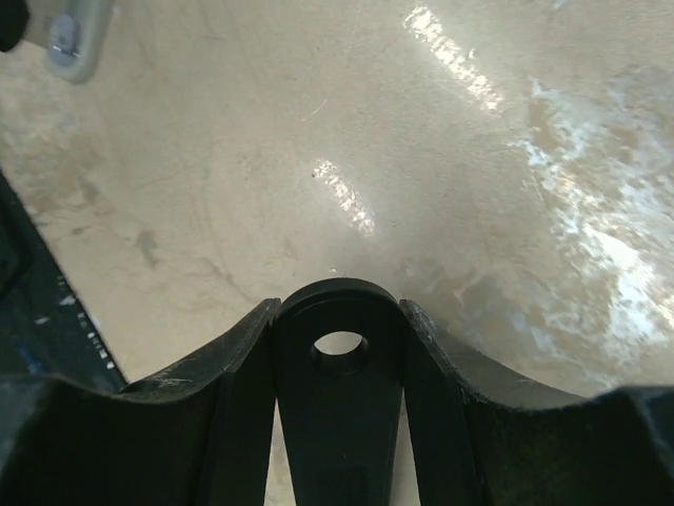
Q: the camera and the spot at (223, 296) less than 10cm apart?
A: No.
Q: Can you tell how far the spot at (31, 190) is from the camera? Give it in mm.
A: 275mm.
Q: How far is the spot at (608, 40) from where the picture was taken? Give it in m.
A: 0.147m.
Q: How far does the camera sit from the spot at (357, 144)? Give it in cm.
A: 18.6cm.
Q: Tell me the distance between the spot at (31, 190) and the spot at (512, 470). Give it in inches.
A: 12.9in.
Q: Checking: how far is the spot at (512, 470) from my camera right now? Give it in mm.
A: 56mm.
